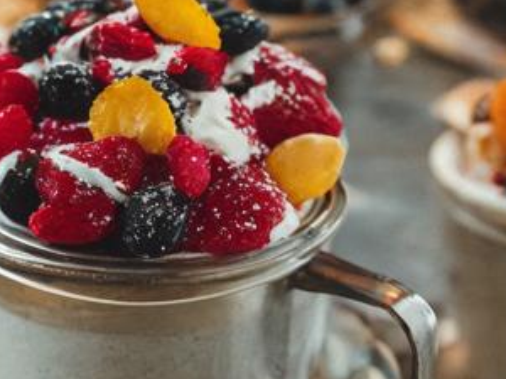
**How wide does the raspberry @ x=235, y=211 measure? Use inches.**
1

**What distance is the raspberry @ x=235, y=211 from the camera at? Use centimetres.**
38

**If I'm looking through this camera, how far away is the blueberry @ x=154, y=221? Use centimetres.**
37

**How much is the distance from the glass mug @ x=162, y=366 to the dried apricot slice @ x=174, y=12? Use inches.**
3

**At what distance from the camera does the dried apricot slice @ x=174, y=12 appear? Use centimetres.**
39

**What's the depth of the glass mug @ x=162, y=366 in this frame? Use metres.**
0.39

